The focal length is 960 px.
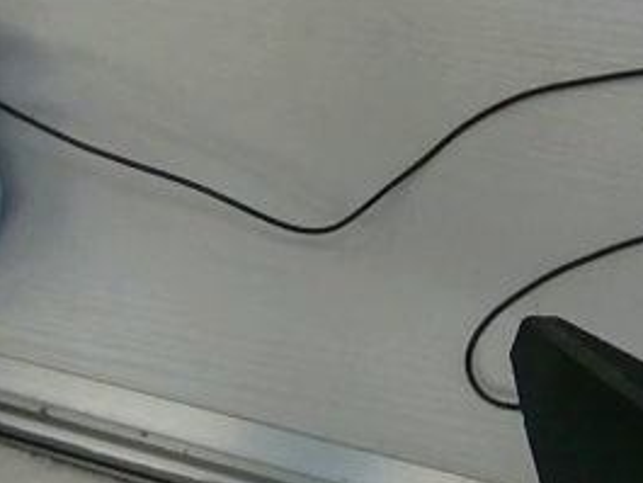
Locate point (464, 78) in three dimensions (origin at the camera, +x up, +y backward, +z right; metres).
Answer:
(0.066, -0.391, 0.058)

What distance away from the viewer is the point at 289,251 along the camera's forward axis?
0.41m

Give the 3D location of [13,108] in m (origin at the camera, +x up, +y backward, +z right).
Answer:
(0.063, -0.439, -0.146)

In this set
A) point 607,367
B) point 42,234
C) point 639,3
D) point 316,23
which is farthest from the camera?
point 42,234

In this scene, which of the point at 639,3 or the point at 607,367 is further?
the point at 639,3

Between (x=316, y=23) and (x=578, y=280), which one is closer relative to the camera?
(x=578, y=280)

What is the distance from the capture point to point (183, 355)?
0.42 metres

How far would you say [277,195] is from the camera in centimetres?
40.9

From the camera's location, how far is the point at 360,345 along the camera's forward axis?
15.78 inches

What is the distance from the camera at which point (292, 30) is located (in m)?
0.41

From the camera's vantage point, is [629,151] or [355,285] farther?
[355,285]

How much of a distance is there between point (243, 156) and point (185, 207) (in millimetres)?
35

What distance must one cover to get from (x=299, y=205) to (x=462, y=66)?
0.09 meters

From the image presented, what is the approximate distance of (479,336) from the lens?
15.34 inches

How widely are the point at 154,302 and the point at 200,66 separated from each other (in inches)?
4.19

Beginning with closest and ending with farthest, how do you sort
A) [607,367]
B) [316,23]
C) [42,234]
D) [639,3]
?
1. [607,367]
2. [639,3]
3. [316,23]
4. [42,234]

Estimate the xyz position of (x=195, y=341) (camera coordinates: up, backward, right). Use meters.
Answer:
(-0.043, -0.418, -0.056)

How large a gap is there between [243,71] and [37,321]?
5.91 inches

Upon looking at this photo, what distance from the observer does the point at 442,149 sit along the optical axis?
0.39 metres

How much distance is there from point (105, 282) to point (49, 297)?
0.03 metres

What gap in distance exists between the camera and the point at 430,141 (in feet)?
1.29

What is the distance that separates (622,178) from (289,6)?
0.15 metres

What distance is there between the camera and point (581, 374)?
126 mm
